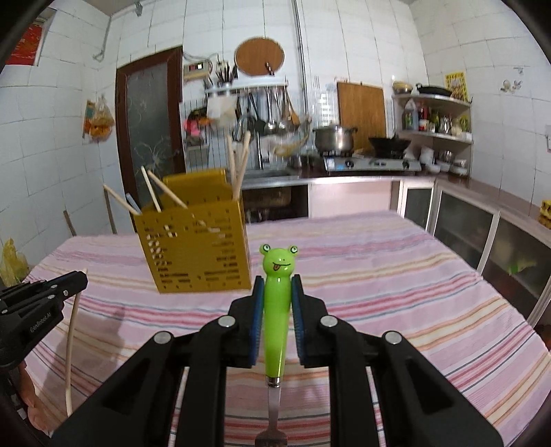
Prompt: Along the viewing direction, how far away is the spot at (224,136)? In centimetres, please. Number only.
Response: 143.7

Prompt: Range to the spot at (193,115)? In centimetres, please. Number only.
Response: 129.7

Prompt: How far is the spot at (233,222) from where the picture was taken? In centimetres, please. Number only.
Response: 26.4

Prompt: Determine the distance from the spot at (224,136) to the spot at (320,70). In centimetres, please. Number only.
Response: 92.5

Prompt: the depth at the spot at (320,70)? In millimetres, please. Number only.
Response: 1308

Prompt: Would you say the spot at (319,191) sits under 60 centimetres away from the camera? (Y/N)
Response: N

